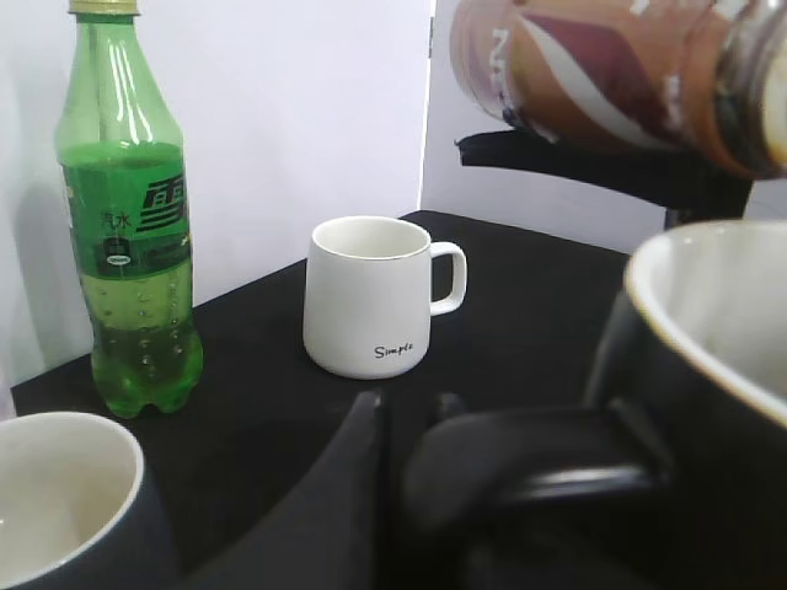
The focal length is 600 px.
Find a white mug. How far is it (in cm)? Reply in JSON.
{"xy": [375, 296], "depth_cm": 39.0}
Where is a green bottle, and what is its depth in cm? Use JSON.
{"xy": [133, 215], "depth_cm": 30.8}
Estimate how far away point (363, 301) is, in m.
0.390
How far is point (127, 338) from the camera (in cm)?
33.8
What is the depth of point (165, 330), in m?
0.346
